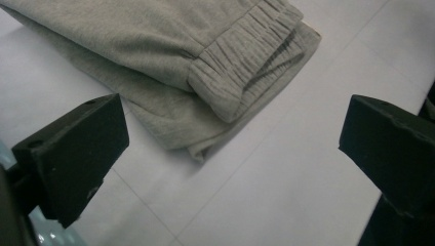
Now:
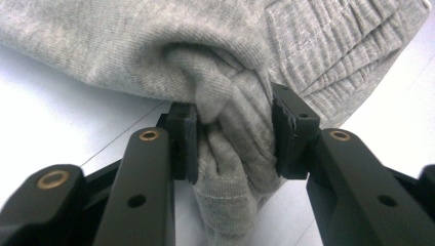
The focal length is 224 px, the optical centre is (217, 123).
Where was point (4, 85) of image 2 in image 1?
[79, 78]
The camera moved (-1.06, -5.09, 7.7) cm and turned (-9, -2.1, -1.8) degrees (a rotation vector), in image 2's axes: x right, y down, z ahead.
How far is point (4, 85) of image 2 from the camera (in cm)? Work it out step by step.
Same point in image 1: (79, 78)
Lens distortion: small
With the camera's turn undone = (79, 78) rotated by (9, 2.1, 1.8) degrees = (86, 37)
Disparity in x = 86 - 4 = 82 px
Pixels from centre = 86 - 217 = -131 px
Depth = (focal length × move right - pixels from centre × move ahead) / disparity = (224 × (-1.06) - (-131) × 7.7) / 82 = (-237.44 - (-1008.7)) / 82 = 771.26 / 82 = 9.4 cm
